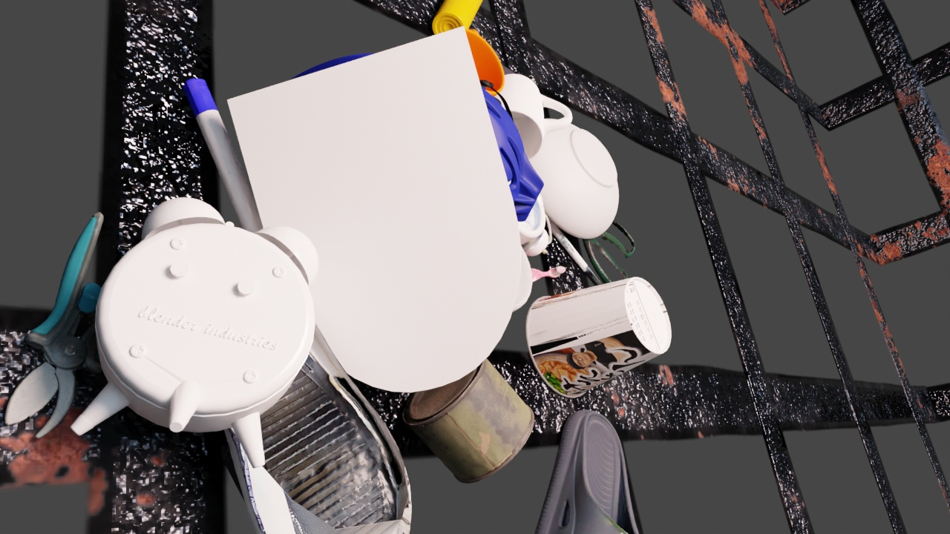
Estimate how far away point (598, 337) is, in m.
0.700
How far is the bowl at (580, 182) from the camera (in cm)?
89.1
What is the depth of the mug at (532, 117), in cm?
82.3
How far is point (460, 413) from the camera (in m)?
0.555
